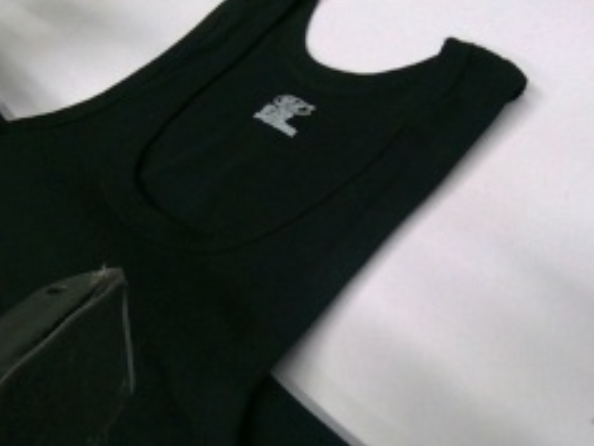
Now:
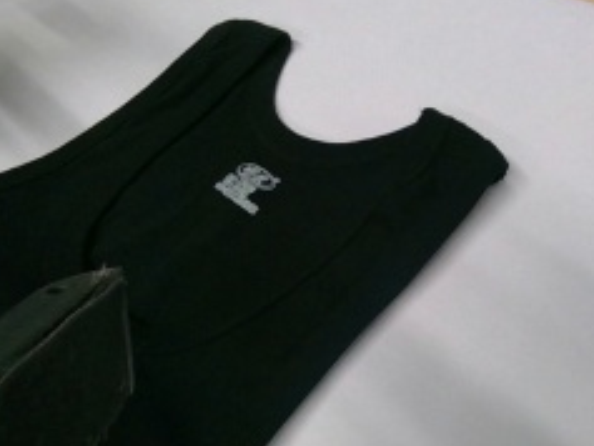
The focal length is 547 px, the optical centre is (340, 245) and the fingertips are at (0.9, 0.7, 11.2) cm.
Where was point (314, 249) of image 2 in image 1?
[351, 161]
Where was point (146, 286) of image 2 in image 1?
[194, 200]
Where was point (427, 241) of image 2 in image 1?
[455, 147]
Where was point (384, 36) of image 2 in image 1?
out of view
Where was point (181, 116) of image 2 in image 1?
[219, 59]
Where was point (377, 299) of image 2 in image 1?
[411, 197]
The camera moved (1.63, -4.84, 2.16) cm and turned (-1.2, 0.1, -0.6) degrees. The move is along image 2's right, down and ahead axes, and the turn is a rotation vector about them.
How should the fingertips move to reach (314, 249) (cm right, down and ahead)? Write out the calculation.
Match in image 1: (351, 161)
Lens distortion: small
With the camera's turn undone = (351, 161) rotated by (1.2, -0.1, 0.6) degrees = (351, 149)
Disparity in y = 149 - 249 = -100 px
Pixels from centre = 149 - 245 = -96 px
Depth = (focal length · move down - pixels from centre · move ahead) / disparity = (547 · (-4.84) - (-96) · 2.16) / (-100) = (-2647.48 - (-207.36)) / (-100) = -2440.12 / (-100) = 24.4 cm
Right of the camera = (x - centre x) · depth / focal length = (314 - 340) · 24.4 / 547 = -1.2 cm
Down from the camera = (y - centre y) · depth / focal length = (249 - 245) · 24.4 / 547 = 0.2 cm
From the fingertips = (right, down, depth) - fingertips = (-1.2, 0.2, 24.4) - (0.9, 0.7, 11.2) = (-2.1, -0.5, 13.2) cm
Would closing now pinch that exact spot? no
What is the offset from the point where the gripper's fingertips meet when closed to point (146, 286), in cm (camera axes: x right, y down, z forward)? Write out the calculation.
Match in image 1: (194, 200)
Lens distortion: small
With the camera's turn undone = (194, 200) rotated by (1.2, -0.1, 0.6) degrees = (193, 187)
Disparity in y = 187 - 286 = -99 px
Pixels from centre = 187 - 245 = -58 px
Depth = (focal length · move down - pixels from centre · move ahead) / disparity = (547 · (-4.84) - (-58) · 2.16) / (-99) = (-2647.48 - (-125.28)) / (-99) = -2522.2 / (-99) = 25.5 cm
Right of the camera = (x - centre x) · depth / focal length = (146 - 340) · 25.5 / 547 = -9.0 cm
Down from the camera = (y - centre y) · depth / focal length = (286 - 245) · 25.5 / 547 = 1.9 cm
From the fingertips = (right, down, depth) - fingertips = (-9.0, 1.9, 25.5) - (0.9, 0.7, 11.2) = (-9.9, 1.2, 14.3) cm
Would closing now pinch that exact spot? no
